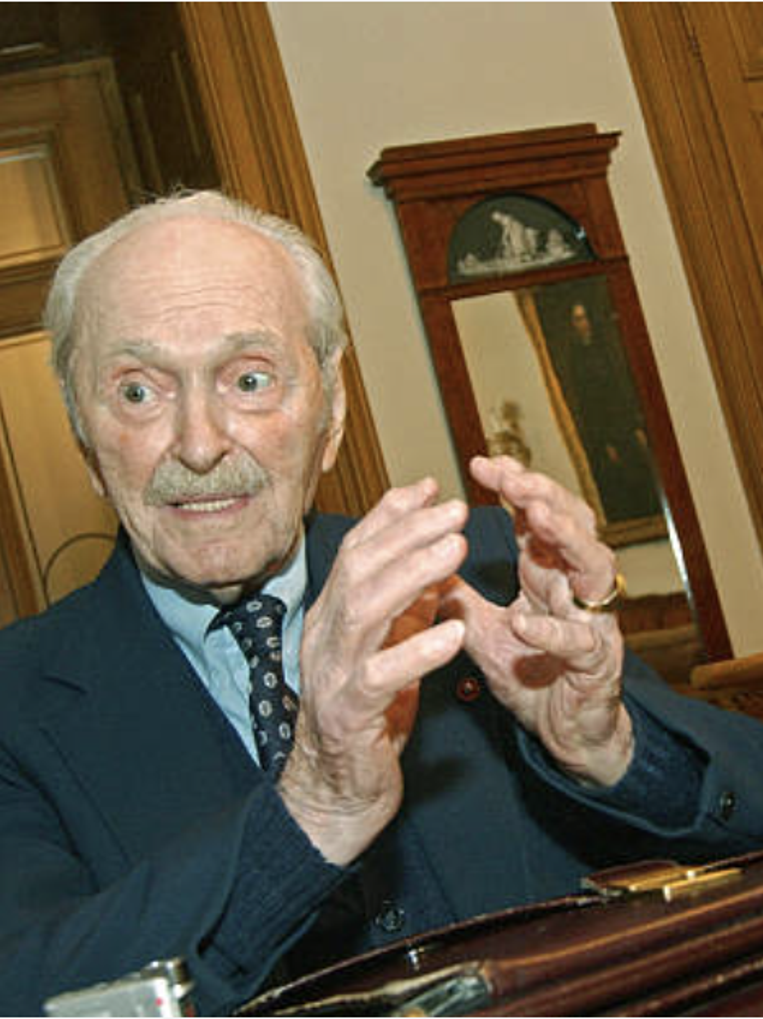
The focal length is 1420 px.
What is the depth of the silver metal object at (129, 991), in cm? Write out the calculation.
Edge pixels: (44, 1004), (193, 1004)
True span ≈ 7.3 cm
Span in the image = 193 - 44 = 149 px
Distance from the camera = focal length × true span / span in the image = 1420 × 7.3 / 149 = 69.6 cm
